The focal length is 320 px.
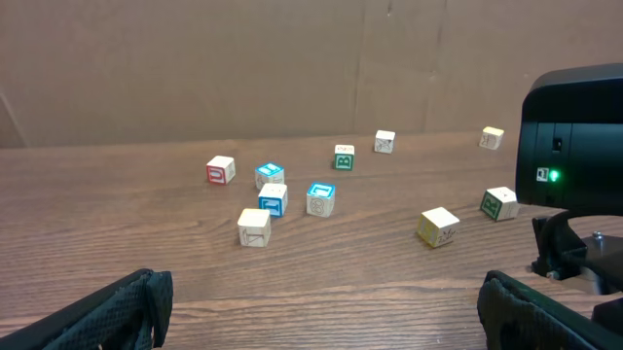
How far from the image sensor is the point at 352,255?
34.2 centimetres

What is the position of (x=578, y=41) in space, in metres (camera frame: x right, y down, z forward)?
(0.513, -0.260, 0.603)

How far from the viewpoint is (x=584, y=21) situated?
0.587 metres

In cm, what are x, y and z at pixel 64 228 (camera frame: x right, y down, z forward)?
(-29.9, 6.4, 37.7)

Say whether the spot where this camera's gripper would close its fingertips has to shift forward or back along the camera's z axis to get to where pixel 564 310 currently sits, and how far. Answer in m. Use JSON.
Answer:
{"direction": "back", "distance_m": 0.027}

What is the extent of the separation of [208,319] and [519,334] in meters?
0.254

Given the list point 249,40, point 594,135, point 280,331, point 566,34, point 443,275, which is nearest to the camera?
point 594,135

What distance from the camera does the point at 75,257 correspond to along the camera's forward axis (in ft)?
1.103

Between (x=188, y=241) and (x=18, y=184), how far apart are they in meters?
0.326

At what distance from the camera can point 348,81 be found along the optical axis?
59.7 centimetres

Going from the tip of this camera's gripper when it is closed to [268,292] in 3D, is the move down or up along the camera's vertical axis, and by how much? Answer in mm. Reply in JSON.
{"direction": "down", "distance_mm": 76}

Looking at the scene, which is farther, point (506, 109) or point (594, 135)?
point (506, 109)

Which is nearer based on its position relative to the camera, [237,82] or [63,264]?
[63,264]

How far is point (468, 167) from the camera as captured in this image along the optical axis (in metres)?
0.521

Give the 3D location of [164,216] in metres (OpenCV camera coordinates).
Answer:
(-0.187, 0.051, 0.399)

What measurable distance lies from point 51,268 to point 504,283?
0.404 metres

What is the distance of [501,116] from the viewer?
2.178 feet

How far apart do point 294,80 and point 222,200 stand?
281 millimetres

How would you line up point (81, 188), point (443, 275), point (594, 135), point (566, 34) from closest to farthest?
point (594, 135) → point (443, 275) → point (81, 188) → point (566, 34)

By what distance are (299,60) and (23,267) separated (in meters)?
0.480

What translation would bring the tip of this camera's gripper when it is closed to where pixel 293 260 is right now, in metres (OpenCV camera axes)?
(-0.019, 0.056, 0.240)

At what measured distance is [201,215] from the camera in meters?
0.402

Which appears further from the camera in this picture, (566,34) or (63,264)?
(566,34)

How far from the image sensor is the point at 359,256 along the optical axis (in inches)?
13.42

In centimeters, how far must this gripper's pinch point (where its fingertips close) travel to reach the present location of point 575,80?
14.9

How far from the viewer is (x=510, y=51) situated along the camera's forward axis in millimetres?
599

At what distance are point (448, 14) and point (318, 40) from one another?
9.21 inches
